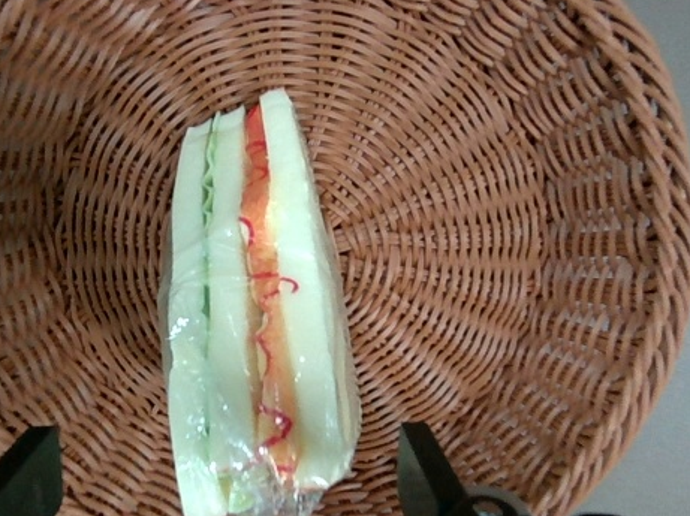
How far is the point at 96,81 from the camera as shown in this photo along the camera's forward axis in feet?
0.772

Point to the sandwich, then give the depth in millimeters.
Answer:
(258,346), 169 millimeters

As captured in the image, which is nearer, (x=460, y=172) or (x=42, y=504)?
(x=42, y=504)

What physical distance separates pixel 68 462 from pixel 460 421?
175 mm

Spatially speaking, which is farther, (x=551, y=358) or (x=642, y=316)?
(x=551, y=358)

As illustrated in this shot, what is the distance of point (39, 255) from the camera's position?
0.805 ft

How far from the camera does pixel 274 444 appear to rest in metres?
0.155

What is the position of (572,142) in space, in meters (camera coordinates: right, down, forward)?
(0.090, -0.046, 0.236)

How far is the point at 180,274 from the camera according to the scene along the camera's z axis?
189 millimetres

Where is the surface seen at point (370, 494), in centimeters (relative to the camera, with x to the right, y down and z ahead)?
(1.1, 10.8, 26.8)

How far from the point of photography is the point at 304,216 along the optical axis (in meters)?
0.192

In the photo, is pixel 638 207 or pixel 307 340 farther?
pixel 638 207

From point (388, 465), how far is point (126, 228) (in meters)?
0.164

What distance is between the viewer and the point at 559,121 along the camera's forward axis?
0.778ft

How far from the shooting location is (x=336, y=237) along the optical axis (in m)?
0.251

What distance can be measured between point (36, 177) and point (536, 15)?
0.209 m

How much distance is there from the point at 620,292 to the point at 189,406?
170 millimetres

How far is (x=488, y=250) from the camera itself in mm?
257
